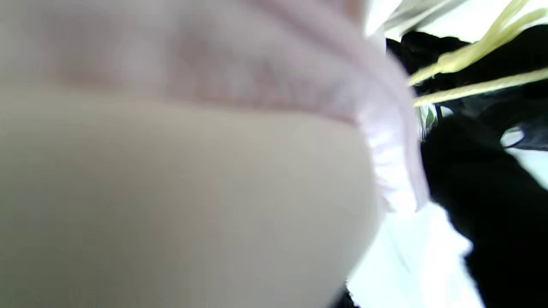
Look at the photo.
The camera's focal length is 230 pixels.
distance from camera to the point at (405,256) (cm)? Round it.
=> 62 centimeters
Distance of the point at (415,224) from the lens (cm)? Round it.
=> 69 centimeters
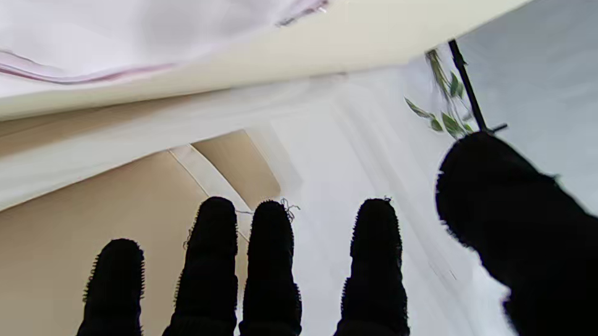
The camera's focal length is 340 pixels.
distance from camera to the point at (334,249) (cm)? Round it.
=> 50 centimeters
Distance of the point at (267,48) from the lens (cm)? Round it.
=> 40 centimeters
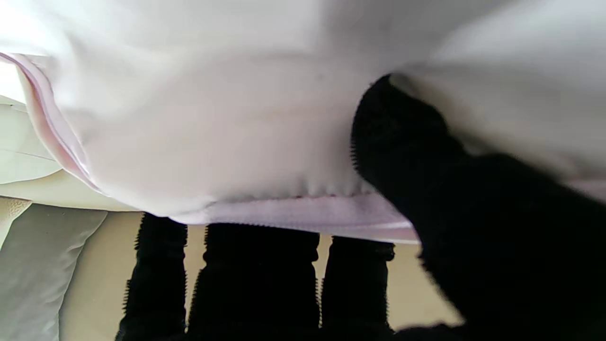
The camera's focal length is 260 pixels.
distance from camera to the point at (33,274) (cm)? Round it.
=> 36 centimeters
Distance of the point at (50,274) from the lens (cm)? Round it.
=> 36 centimeters
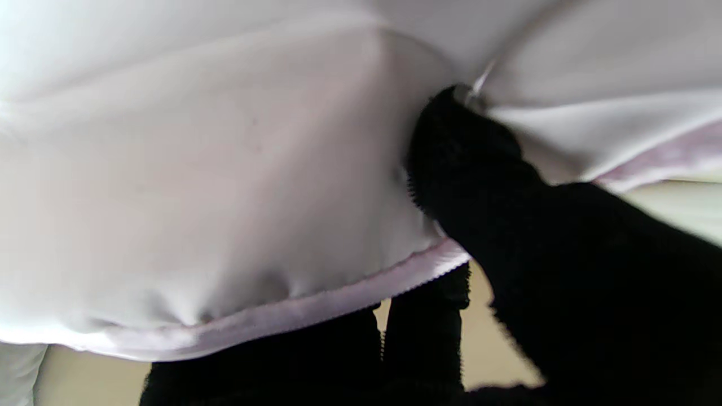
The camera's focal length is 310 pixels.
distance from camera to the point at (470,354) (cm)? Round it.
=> 29 centimeters
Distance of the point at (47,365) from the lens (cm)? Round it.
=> 34 centimeters
